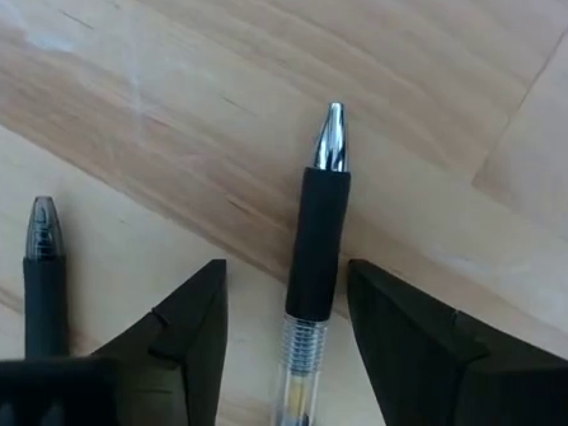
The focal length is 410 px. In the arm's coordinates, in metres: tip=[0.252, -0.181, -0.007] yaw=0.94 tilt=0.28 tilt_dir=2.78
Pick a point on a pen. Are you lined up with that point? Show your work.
Pen: pixel (327, 177)
Spot straight below the gripper: (287, 272)
Error right in the picture: about 0.010 m
Error up in the picture: about 0.026 m
Picture right, in the arm's axes = (cos(yaw), sin(yaw)) = (cos(0.94), sin(0.94)) = (0.590, 0.808)
Picture up, in the arm's axes = (-sin(yaw), cos(yaw)) = (-0.808, 0.590)
Move = error right * picture right + error up * picture up = 0.010 * (0.590, 0.808) + 0.026 * (-0.808, 0.590) = (-0.015, 0.023) m
Target = tip + move = (0.252, -0.181) + (-0.015, 0.023) = (0.237, -0.158) m
Length of the move = sqrt((-0.015)^2 + 0.023^2) = 0.027 m
Lined up (within 0.02 m)? 0.027 >= 0.02, so no
